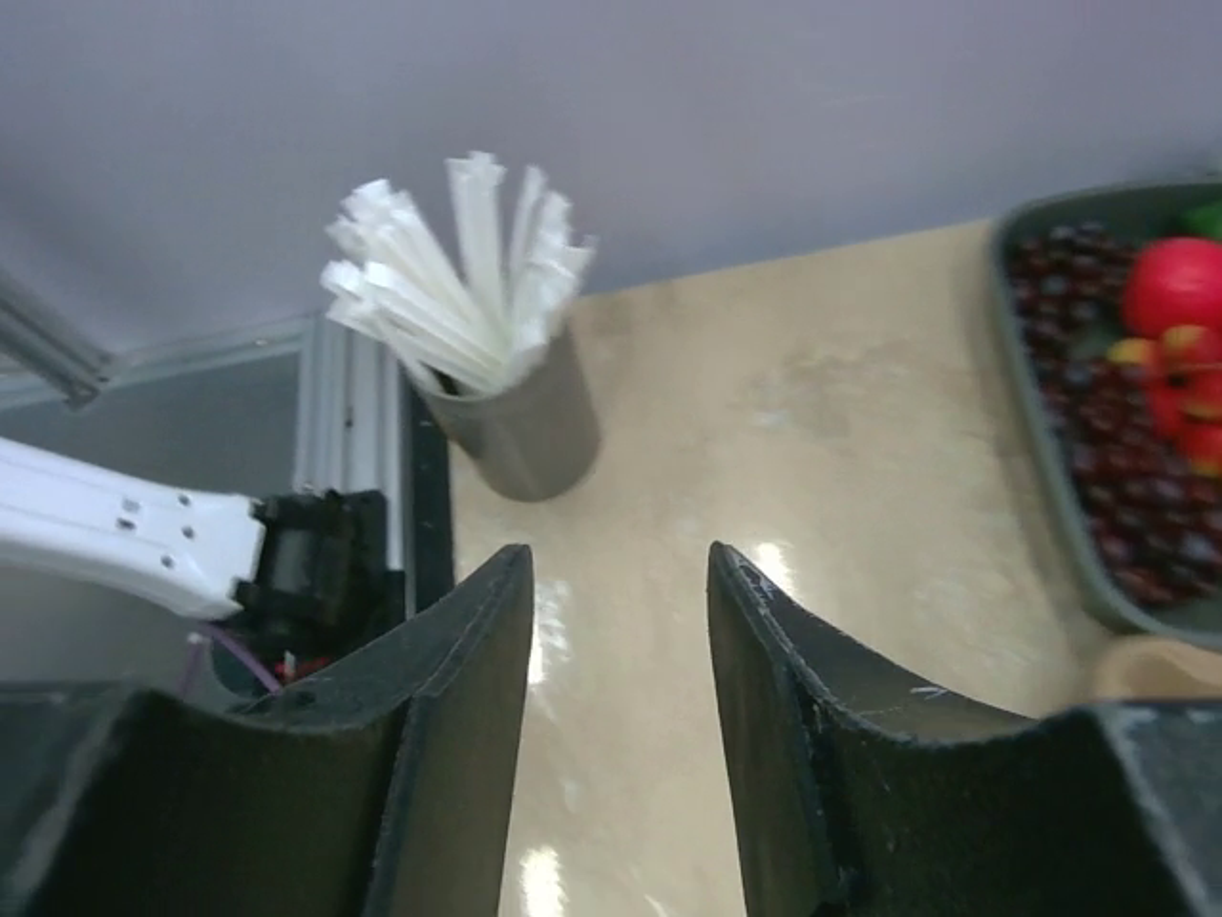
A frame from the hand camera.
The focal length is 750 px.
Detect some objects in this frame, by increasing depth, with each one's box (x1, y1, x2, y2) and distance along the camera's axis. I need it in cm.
1. white paper straw: [365, 262, 504, 367]; 41.3 cm
2. white paper straw: [506, 166, 546, 315]; 43.6 cm
3. white paper straw: [447, 153, 508, 340]; 44.5 cm
4. gray metal cup: [420, 329, 601, 502]; 51.1 cm
5. red tomato: [1123, 237, 1222, 338]; 52.3 cm
6. dark gray tray: [989, 181, 1222, 650]; 58.0 cm

